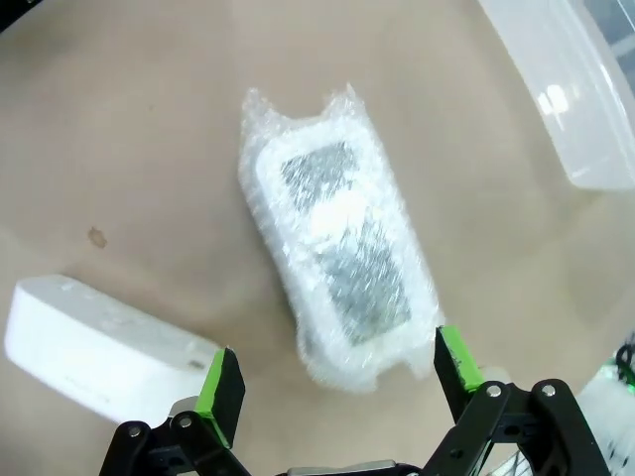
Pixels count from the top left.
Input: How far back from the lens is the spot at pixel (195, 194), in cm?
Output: 23.0 cm
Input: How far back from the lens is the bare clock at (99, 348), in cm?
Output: 15.4 cm
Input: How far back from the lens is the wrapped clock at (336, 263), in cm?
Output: 19.1 cm
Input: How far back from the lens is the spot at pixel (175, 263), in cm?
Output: 22.8 cm
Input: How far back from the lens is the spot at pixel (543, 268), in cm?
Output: 27.4 cm
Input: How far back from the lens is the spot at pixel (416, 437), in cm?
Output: 25.7 cm
